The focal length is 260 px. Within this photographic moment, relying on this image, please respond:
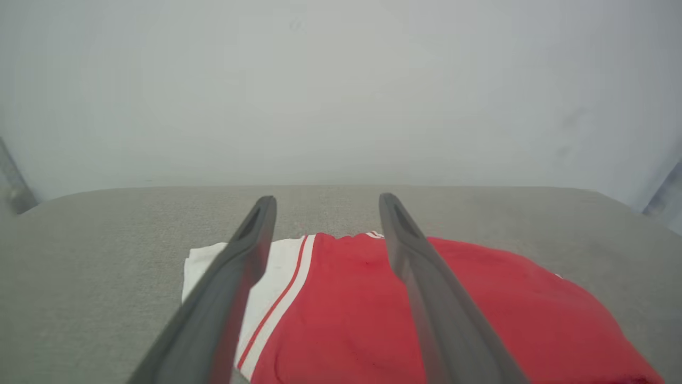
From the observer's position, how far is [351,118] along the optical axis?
0.61 m

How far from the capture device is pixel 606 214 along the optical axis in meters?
0.46

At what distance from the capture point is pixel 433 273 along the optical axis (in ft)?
0.23

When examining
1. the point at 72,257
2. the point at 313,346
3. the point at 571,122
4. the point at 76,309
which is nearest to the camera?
the point at 313,346

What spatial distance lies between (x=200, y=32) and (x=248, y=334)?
1.776 ft

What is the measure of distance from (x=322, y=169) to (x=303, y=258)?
0.40 meters

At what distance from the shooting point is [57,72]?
49.0cm

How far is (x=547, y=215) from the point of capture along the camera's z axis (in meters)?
0.43

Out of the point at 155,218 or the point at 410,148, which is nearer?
the point at 155,218

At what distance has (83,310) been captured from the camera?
0.22 meters

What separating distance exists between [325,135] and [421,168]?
0.902 feet

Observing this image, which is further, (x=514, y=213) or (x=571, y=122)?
(x=571, y=122)

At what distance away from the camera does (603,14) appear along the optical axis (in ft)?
1.82

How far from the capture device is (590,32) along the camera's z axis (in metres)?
0.57

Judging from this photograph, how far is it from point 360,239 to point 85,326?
27.3 cm

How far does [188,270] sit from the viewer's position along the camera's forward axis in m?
0.27

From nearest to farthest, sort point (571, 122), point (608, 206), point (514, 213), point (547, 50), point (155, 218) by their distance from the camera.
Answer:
point (155, 218) < point (514, 213) < point (608, 206) < point (547, 50) < point (571, 122)

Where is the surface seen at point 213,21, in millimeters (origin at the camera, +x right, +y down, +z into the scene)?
(-240, -310, 487)

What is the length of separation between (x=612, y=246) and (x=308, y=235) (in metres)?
0.44

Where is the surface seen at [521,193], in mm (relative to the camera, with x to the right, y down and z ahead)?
(354, 21, 494)

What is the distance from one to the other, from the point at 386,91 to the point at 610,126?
0.69 m

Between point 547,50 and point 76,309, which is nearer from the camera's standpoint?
point 76,309

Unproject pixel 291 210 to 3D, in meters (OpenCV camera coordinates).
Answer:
(-0.070, 0.040, 0.383)
